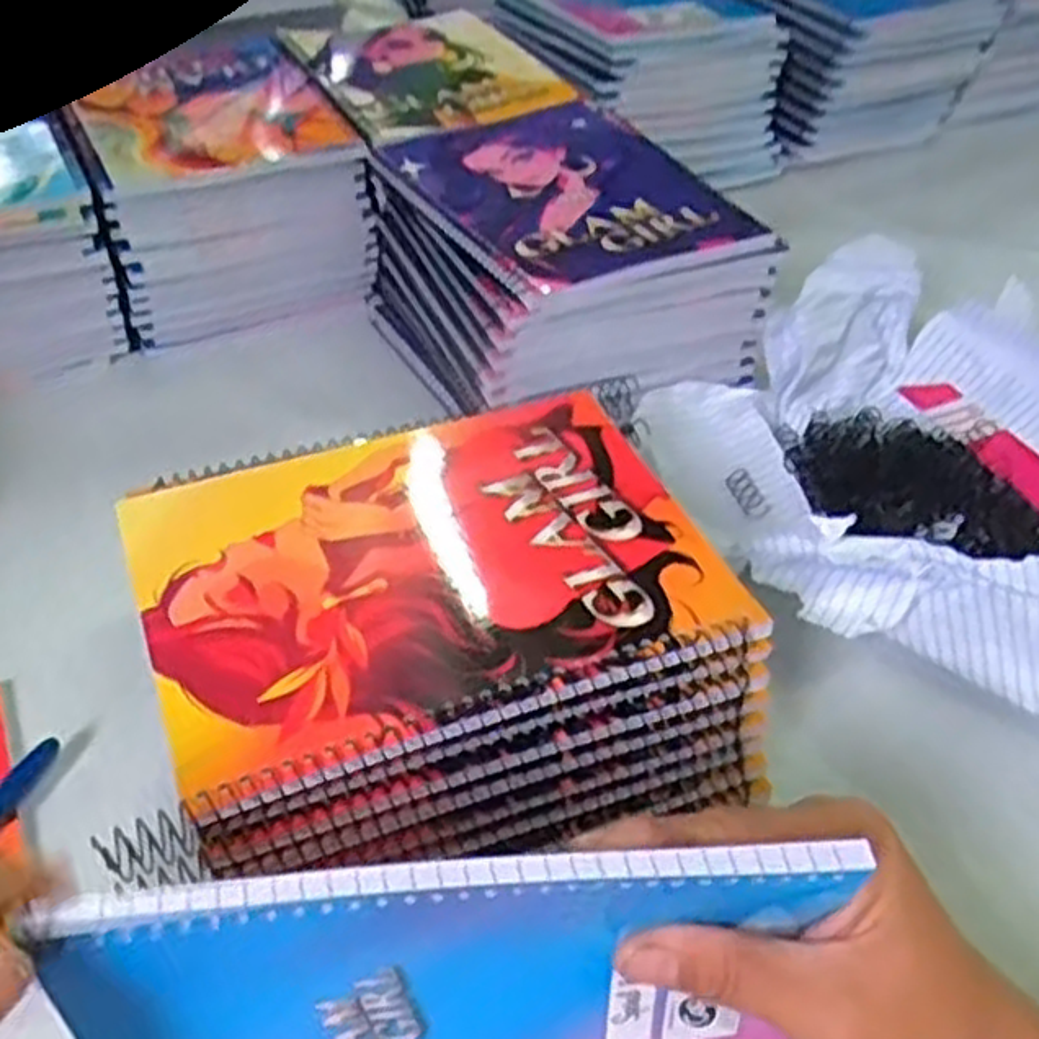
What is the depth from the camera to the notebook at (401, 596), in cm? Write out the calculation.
Opposite edges: (160, 706), (733, 572)
Physical span across the line of sight ≈ 21.2 cm
Apparent span = √((733 - 160)² + (706 - 572)²) = 588 px
Focal length ≈ 1080 px
Depth = focal length · physical span / apparent span = 1080 · 21.2 / 588 = 38.9 cm
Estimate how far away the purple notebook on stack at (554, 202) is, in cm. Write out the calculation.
Opposite edges: (373, 154), (783, 249)
Physical span across the line of sight ≈ 23.2 cm
Apparent span = √((783 - 373)² + (249 - 154)²) = 421 px
Depth = focal length · physical span / apparent span = 1080 · 23.2 / 421 = 59.5 cm
